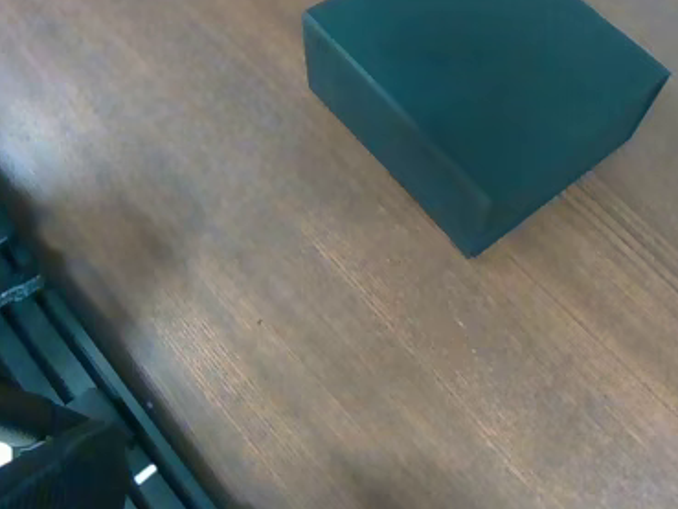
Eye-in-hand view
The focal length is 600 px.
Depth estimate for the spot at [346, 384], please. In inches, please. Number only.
15.8
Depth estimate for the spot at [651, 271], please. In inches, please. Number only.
16.6
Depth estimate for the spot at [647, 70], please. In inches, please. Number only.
15.7
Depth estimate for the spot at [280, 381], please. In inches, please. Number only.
15.9
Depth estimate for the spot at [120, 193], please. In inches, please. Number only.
18.7
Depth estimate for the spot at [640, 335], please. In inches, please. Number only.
15.8
